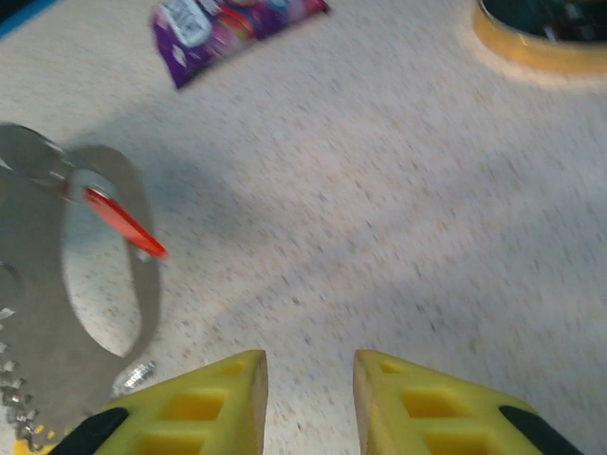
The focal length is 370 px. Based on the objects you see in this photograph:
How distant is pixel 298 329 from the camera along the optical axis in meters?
0.213

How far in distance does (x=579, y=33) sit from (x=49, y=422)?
38.7 centimetres

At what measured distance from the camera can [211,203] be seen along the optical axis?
272 mm

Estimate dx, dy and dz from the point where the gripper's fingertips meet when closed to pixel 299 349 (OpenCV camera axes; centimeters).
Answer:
(-0.5, 3.1, 11.4)

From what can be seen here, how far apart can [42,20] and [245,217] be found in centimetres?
46.9

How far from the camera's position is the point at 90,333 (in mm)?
239

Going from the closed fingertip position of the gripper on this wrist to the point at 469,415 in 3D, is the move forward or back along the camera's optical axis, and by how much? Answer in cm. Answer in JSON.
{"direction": "back", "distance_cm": 3.2}

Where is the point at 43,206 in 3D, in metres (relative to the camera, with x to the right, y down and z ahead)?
(-0.092, -0.009, 0.129)

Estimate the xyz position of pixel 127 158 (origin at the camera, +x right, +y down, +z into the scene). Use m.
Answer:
(-0.152, -0.062, 0.316)

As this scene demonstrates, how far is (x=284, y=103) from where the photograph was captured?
0.310 m

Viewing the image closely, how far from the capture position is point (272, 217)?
0.255 meters

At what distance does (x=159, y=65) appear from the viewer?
0.377 metres

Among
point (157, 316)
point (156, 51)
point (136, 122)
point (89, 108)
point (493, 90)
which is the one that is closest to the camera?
point (157, 316)

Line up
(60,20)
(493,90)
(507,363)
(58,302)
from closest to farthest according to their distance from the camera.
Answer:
(58,302), (507,363), (493,90), (60,20)

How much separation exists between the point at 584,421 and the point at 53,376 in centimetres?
23.8

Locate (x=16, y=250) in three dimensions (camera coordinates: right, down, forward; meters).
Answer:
(-0.101, 0.007, 0.129)

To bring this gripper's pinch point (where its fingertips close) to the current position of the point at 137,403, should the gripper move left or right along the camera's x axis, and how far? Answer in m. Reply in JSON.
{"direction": "left", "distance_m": 0.031}

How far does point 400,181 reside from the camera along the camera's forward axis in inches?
9.79

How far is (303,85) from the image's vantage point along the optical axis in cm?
31.6

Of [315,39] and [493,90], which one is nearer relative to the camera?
[493,90]

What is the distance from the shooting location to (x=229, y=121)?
0.312 m

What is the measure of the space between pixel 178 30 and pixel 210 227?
22.1 cm

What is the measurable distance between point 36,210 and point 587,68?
0.335 meters

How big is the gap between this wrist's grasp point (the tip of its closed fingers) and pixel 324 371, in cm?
11.3

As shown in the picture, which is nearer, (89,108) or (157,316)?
(157,316)

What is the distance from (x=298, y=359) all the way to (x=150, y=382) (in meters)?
0.089

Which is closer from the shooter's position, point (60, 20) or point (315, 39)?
point (315, 39)
